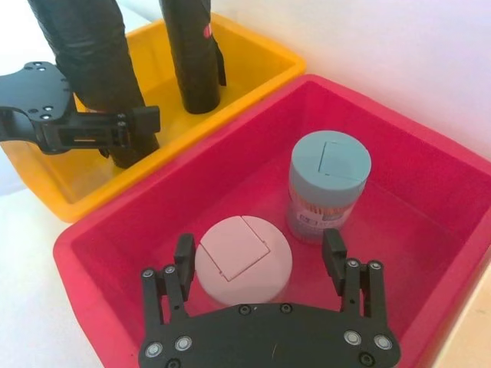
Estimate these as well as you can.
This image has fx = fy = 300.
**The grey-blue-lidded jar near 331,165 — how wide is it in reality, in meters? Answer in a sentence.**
The real width of the grey-blue-lidded jar near 331,165 is roughly 0.045 m.

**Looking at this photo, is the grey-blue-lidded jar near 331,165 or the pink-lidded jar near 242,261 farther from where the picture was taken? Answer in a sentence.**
Of the grey-blue-lidded jar near 331,165 and the pink-lidded jar near 242,261, the more distant from the viewpoint is the grey-blue-lidded jar.

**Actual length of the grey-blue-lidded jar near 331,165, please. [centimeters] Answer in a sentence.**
At full length, the grey-blue-lidded jar near 331,165 measures close to 6.8 cm.

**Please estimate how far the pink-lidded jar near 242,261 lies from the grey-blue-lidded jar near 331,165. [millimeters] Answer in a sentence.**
The vector from the pink-lidded jar near 242,261 to the grey-blue-lidded jar near 331,165 has a length of 79 mm.

